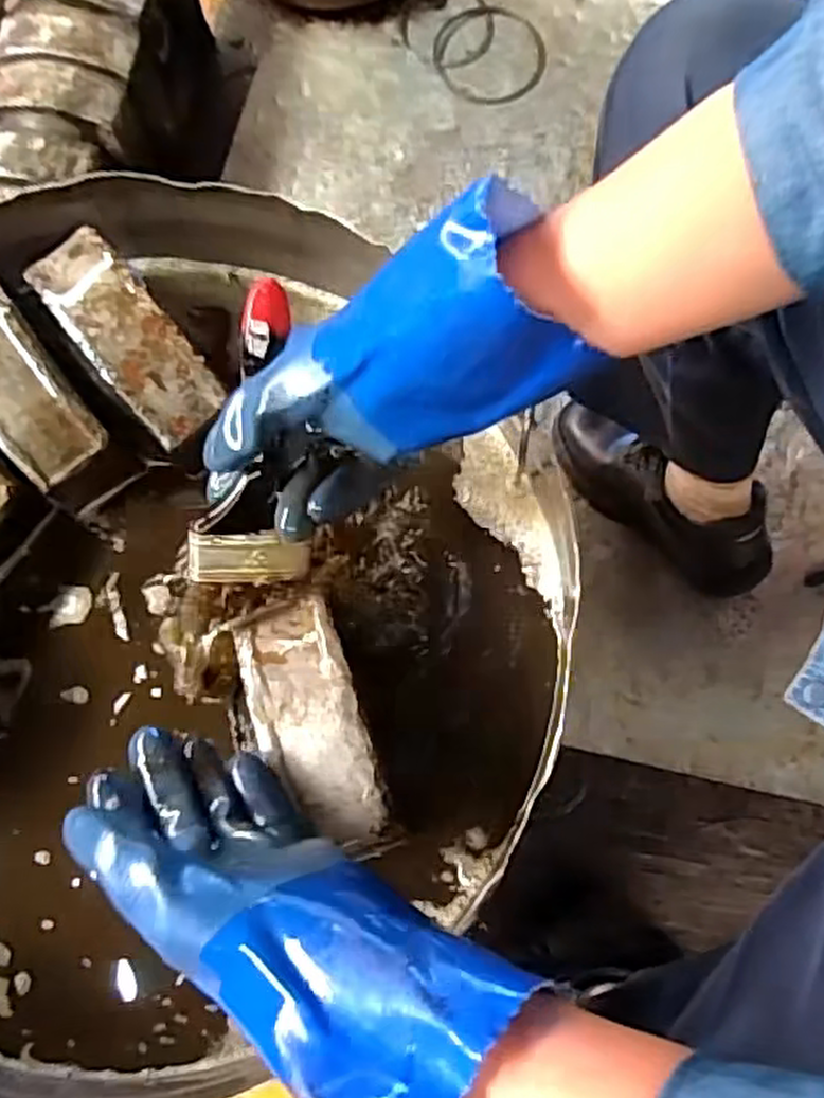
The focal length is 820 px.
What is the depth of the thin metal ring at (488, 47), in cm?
105.5
